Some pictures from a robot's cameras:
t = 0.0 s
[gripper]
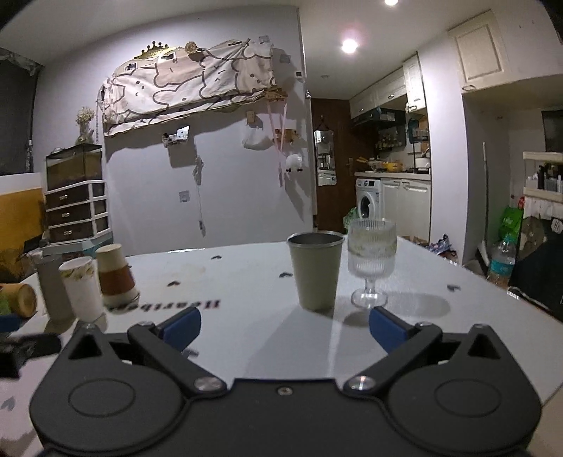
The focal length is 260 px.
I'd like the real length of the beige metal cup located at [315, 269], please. About 12.0cm.
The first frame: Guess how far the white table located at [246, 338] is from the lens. About 32.3cm.
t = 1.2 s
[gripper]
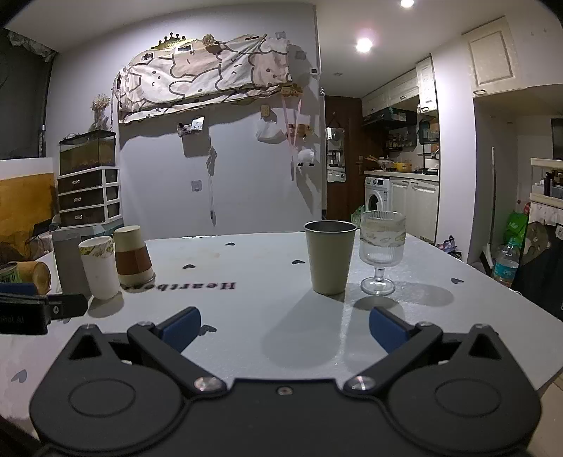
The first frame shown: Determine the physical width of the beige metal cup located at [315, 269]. About 6.6cm.
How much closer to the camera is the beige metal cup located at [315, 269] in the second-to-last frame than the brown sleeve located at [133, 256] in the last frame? 7.0cm.
